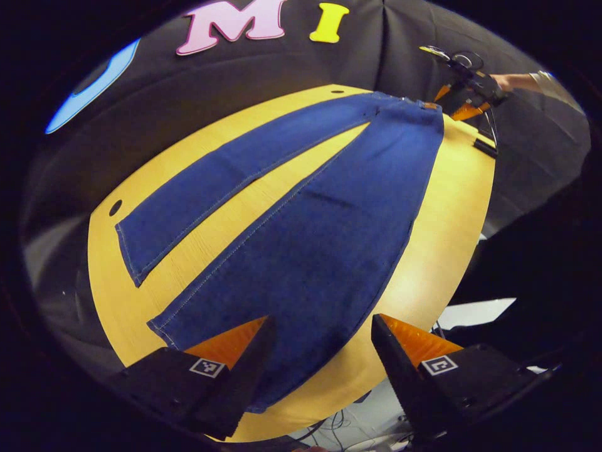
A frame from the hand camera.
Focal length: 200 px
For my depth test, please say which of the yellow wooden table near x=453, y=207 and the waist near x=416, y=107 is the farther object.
The waist.
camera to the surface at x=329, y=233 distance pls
24.5 cm.
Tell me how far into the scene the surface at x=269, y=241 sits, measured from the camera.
25.2 cm.
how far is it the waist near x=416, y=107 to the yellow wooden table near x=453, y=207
48.9 cm.
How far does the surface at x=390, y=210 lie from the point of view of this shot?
25.7 cm.
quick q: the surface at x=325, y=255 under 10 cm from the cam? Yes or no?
No.
